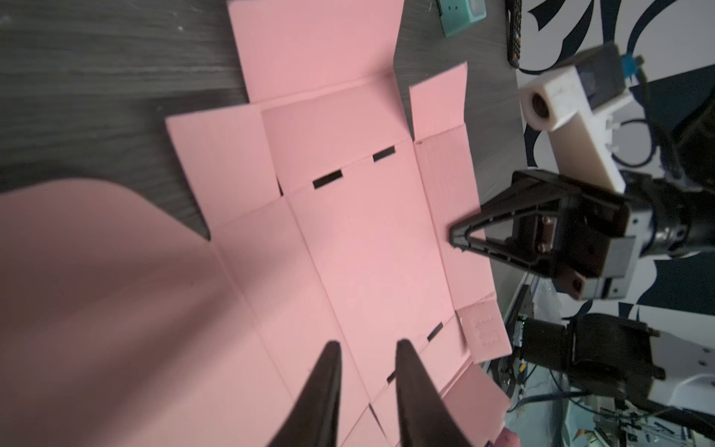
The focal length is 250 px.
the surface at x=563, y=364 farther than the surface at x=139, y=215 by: 24.8 cm.
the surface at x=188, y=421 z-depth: 10.1 cm.
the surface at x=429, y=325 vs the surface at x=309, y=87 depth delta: 6.8 cm.
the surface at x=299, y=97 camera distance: 13.5 cm.
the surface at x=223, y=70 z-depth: 11.5 cm.
